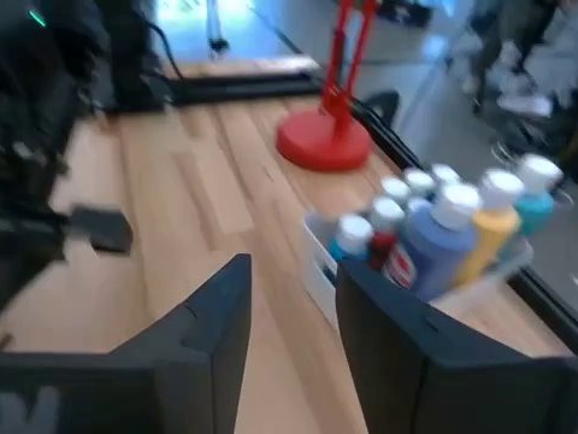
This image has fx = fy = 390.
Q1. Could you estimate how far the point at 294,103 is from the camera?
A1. roughly 71.4 cm

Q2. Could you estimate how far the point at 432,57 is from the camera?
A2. roughly 350.8 cm

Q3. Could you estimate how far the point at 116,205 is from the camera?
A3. roughly 46.1 cm

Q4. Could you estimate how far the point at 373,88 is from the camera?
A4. roughly 289.3 cm

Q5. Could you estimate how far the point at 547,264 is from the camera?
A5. roughly 179.9 cm

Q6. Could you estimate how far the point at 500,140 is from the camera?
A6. roughly 254.2 cm

